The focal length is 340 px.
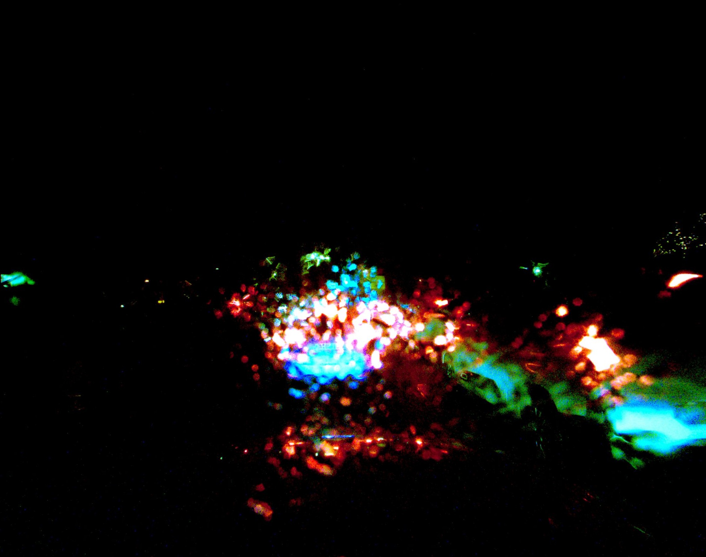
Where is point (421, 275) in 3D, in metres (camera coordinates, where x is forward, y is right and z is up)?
(48.12, 9.63, 0.42)

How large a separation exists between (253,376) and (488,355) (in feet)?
17.0

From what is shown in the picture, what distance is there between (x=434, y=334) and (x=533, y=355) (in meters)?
6.56

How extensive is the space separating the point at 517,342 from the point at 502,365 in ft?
1.39

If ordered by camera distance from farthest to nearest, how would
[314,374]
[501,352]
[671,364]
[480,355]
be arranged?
[314,374] > [480,355] > [501,352] > [671,364]

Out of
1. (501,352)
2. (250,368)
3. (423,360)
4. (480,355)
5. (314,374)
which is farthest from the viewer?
(423,360)

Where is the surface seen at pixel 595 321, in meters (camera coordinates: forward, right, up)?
(2.78, 1.97, -0.34)

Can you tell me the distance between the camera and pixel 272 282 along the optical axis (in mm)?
15334

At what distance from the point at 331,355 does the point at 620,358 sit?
390 cm

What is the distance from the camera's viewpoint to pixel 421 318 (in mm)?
9930

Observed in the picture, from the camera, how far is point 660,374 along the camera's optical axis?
2.59 meters

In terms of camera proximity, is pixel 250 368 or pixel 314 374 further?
pixel 250 368

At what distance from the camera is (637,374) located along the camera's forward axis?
2.61 metres

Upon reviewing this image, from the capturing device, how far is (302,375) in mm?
5548

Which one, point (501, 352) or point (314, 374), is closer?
point (501, 352)

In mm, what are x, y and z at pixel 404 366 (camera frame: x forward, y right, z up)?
(8657, 1336, -2259)

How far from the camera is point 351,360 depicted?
18.4ft

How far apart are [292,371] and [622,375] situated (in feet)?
14.4

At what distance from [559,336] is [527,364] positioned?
0.59 metres

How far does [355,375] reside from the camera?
556 cm

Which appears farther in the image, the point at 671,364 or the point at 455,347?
the point at 455,347

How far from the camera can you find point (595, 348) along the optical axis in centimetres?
271

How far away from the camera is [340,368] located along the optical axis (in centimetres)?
554
